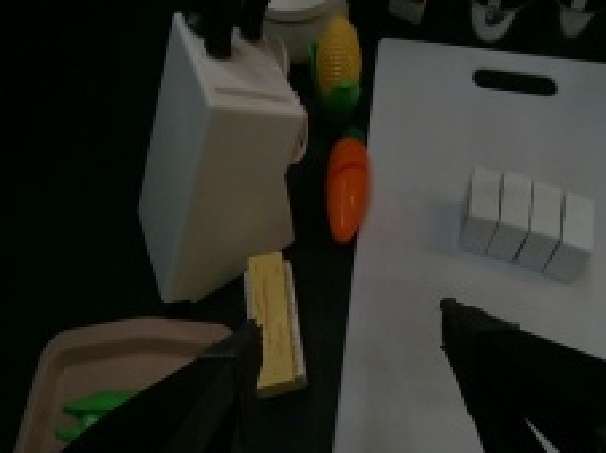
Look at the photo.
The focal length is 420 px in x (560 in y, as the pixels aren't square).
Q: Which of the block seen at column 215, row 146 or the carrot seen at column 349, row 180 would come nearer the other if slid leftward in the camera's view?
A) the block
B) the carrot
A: B
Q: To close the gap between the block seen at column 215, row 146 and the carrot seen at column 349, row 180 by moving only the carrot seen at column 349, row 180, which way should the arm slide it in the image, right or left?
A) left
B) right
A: A
